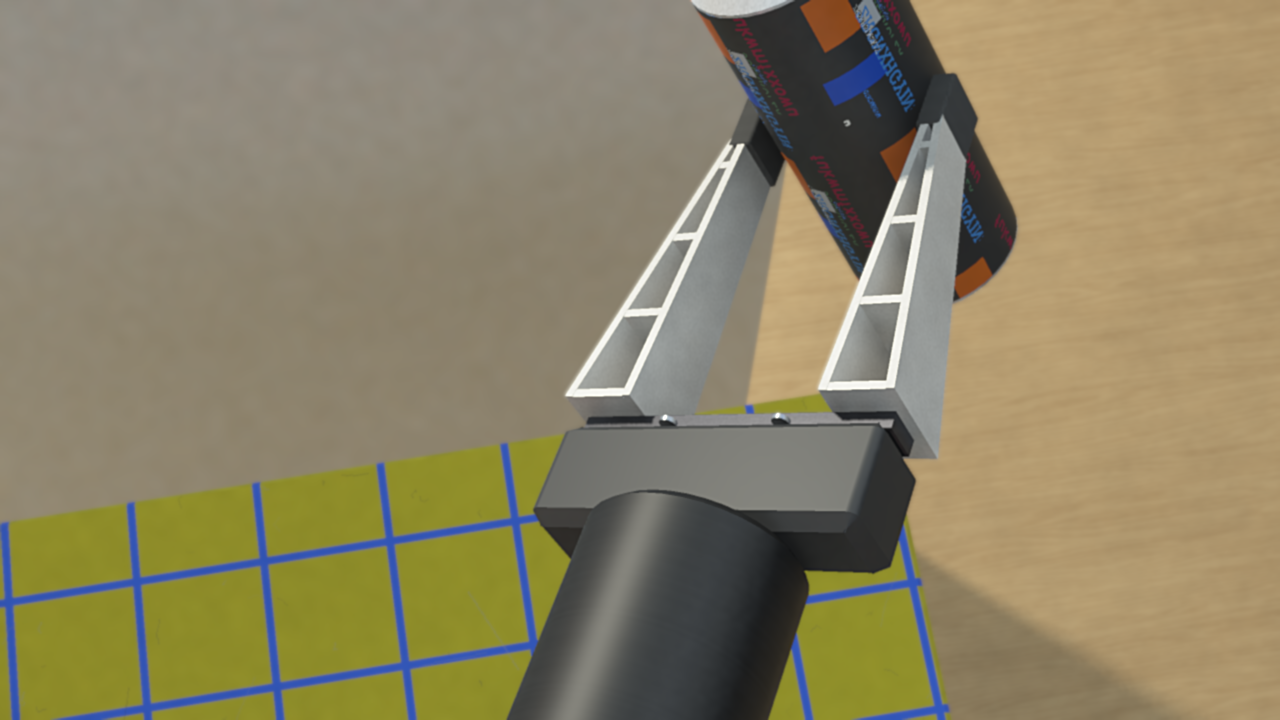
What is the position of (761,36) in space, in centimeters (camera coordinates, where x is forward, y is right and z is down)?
(51.9, 3.3, -8.7)

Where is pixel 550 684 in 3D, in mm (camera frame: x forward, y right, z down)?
(444, -20, 74)

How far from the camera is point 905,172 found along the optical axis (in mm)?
526

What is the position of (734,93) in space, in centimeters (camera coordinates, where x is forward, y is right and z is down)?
(100.6, 4.9, -13.8)

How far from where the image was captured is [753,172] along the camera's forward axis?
57.3 centimetres

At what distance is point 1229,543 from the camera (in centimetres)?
166.3

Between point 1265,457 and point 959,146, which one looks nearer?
point 959,146

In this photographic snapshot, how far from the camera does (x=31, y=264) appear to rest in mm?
1063

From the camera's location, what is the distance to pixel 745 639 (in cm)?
45.1

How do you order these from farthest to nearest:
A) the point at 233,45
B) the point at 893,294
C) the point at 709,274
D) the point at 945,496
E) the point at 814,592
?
the point at 945,496 > the point at 233,45 > the point at 814,592 > the point at 709,274 > the point at 893,294

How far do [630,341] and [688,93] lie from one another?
475mm

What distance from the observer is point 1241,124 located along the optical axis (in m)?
1.79

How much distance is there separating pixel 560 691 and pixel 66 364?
84.6 centimetres

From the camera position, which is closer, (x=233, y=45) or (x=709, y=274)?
(x=709, y=274)

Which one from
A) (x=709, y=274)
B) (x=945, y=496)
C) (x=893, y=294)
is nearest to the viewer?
(x=893, y=294)

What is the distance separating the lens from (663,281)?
1.809 ft

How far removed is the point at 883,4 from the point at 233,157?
0.53 m

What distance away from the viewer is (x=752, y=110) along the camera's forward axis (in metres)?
0.58

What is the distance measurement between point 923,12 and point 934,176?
135.1 centimetres

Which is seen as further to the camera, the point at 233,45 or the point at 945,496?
the point at 945,496

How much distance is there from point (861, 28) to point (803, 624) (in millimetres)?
357

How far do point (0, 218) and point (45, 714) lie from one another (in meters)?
0.31

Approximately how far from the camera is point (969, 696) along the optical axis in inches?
63.80
